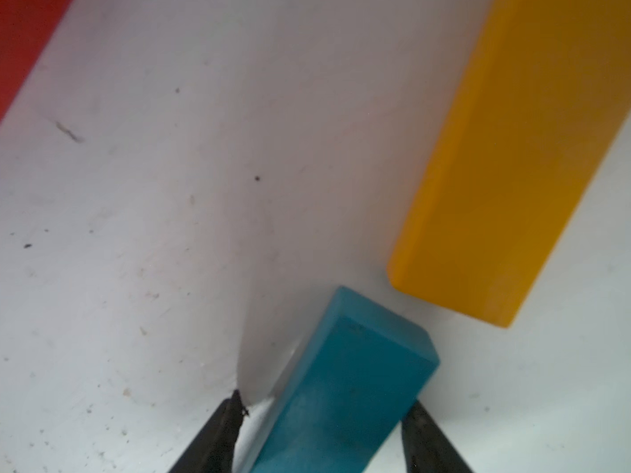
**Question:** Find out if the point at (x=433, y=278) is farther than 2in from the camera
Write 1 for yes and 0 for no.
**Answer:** 1

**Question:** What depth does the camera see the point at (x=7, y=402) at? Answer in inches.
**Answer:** Roughly 4.0in.

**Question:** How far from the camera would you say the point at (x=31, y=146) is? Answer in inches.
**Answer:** Its depth is about 3.1in.

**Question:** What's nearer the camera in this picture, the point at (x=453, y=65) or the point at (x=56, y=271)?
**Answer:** Pretty sure it's the point at (x=453, y=65).

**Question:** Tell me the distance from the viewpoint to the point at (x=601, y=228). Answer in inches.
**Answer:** Close to 2.8in.

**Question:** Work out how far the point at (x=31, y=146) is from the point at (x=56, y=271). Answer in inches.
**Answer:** Best guess: 1.3in.

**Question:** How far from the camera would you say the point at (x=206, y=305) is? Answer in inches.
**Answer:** The depth is 3.4in.

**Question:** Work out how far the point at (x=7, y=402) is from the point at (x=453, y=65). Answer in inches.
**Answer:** Around 6.7in, point to point.

